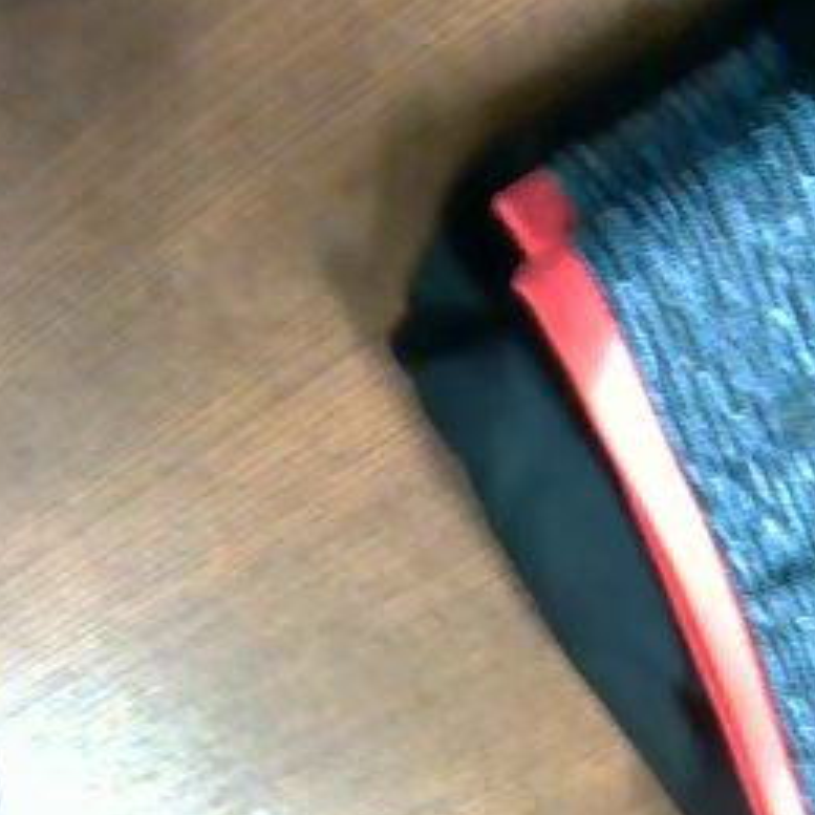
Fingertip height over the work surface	101 mm
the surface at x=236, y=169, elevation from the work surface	0 mm
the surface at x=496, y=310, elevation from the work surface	15 mm
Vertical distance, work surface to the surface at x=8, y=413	0 mm
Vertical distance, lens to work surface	174 mm
